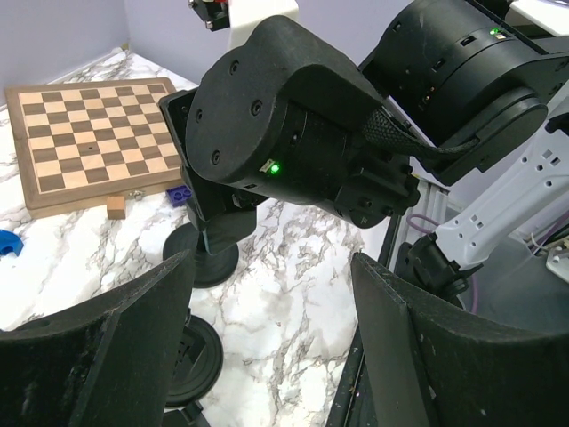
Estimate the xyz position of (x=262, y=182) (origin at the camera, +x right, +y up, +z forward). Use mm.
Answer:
(-10, 15, 146)

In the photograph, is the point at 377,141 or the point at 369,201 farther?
the point at 369,201

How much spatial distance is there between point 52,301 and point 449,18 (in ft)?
1.662

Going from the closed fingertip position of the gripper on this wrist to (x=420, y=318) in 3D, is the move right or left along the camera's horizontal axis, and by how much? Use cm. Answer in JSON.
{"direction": "right", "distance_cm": 3.7}

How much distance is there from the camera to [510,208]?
40.9 cm

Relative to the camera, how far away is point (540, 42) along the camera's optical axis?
15.2 centimetres

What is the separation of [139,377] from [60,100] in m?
0.687

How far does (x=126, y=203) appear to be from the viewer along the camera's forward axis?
1.819 ft

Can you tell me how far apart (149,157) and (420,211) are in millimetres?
533

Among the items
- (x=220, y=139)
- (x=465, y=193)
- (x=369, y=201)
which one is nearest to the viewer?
(x=220, y=139)

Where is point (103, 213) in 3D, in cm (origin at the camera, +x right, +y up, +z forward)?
(-28.1, 0.6, 53.1)

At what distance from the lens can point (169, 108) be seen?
22.3cm

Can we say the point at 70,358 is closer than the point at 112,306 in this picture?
Yes

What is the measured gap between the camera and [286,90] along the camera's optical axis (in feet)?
0.409

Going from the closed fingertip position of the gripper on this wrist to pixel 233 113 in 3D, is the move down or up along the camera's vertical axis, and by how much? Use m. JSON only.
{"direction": "up", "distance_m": 0.061}

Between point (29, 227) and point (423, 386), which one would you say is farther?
point (29, 227)

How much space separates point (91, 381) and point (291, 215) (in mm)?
557

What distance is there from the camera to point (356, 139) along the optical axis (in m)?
0.161

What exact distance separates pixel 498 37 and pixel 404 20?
45mm

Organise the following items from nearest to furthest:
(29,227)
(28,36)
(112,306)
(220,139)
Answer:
(112,306), (220,139), (29,227), (28,36)

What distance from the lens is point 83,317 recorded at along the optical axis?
0.081 m

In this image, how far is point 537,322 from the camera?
0.616m

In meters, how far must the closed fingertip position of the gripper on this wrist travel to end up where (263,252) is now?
0.418

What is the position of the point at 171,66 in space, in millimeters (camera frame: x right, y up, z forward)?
(-280, 366, 836)

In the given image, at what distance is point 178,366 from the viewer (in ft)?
1.369

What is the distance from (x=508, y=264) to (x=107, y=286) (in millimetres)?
719

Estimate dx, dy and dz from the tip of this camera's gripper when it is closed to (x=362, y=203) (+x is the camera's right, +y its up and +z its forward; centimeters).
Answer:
(4.7, 2.7, 3.9)
